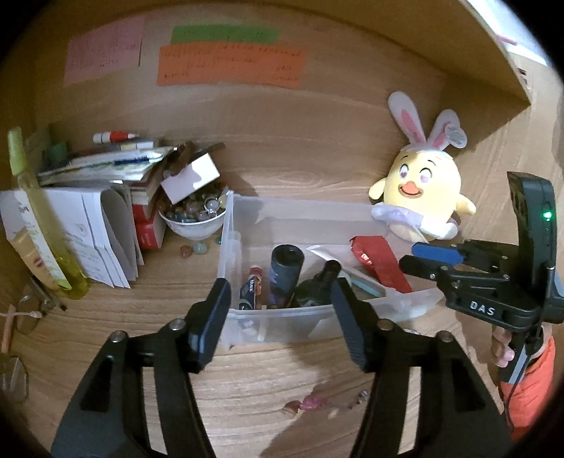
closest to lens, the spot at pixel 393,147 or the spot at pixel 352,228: the spot at pixel 352,228
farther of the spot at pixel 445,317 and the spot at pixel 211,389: the spot at pixel 445,317
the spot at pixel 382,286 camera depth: 0.225 meters
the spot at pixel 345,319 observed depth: 0.085 meters
